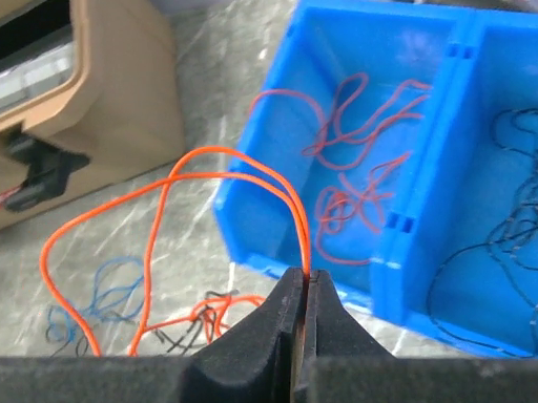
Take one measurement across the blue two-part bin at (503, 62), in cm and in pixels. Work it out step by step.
Actual span ~ 24.1 cm
Edge pixels: (426, 333), (508, 12)
Span in the image = sqrt((508 - 426)**2 + (333 - 12)**2) = 331 px
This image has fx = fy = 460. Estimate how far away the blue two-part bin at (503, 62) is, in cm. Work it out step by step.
Distance from the camera = focal length * actual span / span in the image = 460 * 24.1 / 331 = 33.5 cm
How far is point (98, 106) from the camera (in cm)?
40.2
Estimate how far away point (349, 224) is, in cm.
44.0
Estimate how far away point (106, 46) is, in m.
0.422
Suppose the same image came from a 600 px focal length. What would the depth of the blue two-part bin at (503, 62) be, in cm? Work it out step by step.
Distance from the camera = focal length * actual span / span in the image = 600 * 24.1 / 331 = 43.7 cm
